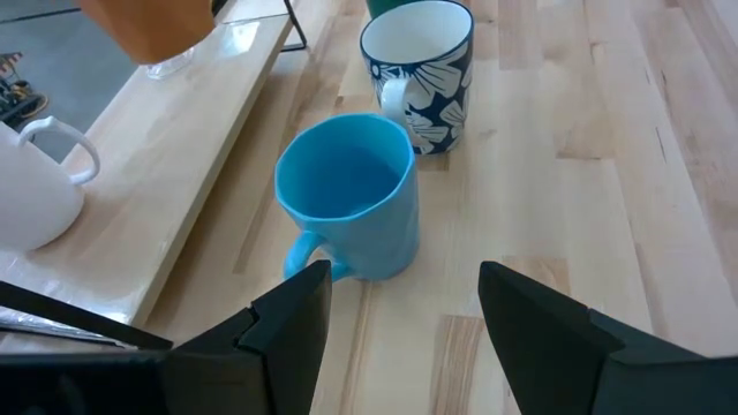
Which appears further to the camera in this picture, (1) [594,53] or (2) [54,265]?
(1) [594,53]

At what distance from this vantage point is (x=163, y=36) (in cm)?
27.0

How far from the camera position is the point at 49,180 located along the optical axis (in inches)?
11.93

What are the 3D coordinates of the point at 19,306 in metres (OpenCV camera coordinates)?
(-0.184, 0.050, 0.193)

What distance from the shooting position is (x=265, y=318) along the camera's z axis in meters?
0.070

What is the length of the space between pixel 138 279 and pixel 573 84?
413 millimetres

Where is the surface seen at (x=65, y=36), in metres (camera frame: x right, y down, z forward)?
(-2.476, -1.408, 2.978)

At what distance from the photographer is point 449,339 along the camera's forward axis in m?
0.249

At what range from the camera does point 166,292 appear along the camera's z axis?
0.322 metres

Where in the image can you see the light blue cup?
[352,208]

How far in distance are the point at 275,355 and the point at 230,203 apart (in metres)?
0.328

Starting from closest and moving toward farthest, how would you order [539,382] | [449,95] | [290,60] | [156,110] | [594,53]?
[539,382] → [449,95] → [594,53] → [156,110] → [290,60]

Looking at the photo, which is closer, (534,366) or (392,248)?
(534,366)

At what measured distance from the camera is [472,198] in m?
0.307

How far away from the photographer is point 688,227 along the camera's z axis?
25.4 centimetres

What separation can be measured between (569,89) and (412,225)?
0.228 meters

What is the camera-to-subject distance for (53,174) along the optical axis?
309mm

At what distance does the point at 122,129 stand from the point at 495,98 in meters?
0.394
